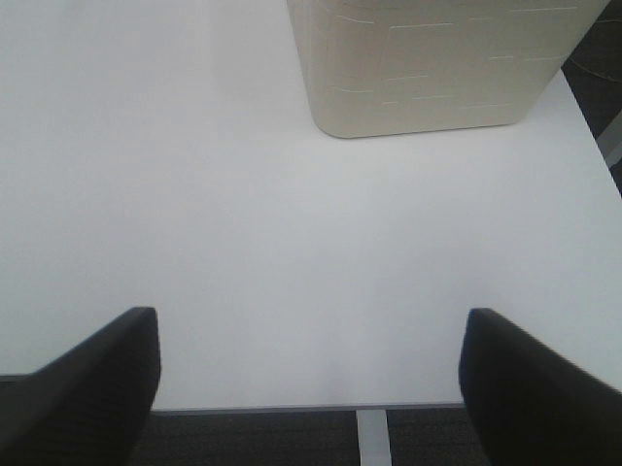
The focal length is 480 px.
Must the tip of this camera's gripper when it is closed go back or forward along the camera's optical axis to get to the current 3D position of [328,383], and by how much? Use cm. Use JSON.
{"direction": "forward", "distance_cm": 21.3}

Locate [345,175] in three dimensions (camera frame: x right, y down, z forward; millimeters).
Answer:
(31, -37, 434)

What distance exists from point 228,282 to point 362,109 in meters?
0.183

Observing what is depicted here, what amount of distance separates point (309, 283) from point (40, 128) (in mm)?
290

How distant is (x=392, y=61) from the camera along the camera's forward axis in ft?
1.210

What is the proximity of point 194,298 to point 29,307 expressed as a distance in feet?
0.385

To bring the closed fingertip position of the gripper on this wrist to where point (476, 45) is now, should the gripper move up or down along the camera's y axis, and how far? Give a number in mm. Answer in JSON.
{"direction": "up", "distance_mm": 159}

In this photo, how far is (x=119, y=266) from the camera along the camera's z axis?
377mm

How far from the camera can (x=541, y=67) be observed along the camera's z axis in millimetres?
395

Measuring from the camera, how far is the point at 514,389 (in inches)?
3.76

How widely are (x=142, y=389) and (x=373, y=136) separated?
0.379 meters

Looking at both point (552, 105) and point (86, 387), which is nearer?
point (86, 387)

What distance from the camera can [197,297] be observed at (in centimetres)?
36.5

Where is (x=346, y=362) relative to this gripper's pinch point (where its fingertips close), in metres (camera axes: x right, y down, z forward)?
(0.025, 0.071, 0.221)

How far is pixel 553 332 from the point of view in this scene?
0.360m

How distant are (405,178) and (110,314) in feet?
0.871

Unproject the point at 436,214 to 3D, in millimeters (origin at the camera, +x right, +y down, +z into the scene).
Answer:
(107, -2, 415)

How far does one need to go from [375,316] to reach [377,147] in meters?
0.168

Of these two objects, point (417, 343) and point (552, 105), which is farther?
point (552, 105)

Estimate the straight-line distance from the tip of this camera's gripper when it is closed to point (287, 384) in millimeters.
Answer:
228

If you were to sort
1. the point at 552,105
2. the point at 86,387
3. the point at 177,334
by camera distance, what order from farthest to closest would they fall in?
the point at 552,105
the point at 177,334
the point at 86,387

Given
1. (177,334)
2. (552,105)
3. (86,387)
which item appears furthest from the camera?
(552,105)

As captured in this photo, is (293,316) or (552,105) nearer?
(293,316)

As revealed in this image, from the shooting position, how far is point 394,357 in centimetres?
34.5

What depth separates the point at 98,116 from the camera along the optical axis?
0.461 m

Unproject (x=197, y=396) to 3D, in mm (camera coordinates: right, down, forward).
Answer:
(-76, 120, 326)

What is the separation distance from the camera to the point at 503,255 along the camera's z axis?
1.296ft
